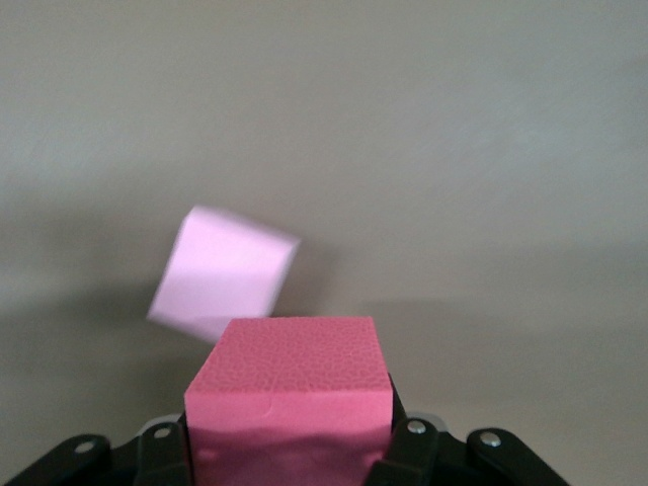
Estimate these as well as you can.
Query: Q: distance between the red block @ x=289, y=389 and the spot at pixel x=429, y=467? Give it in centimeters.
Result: 4.1 centimetres.
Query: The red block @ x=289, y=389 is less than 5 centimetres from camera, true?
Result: No.
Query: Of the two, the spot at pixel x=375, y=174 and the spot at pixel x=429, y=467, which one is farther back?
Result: The spot at pixel x=375, y=174.
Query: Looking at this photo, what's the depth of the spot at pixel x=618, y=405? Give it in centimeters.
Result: 27.5 centimetres.
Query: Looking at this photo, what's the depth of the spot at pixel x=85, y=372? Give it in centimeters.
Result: 28.6 centimetres.
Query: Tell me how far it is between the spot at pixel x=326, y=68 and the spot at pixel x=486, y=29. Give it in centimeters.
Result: 10.9 centimetres.
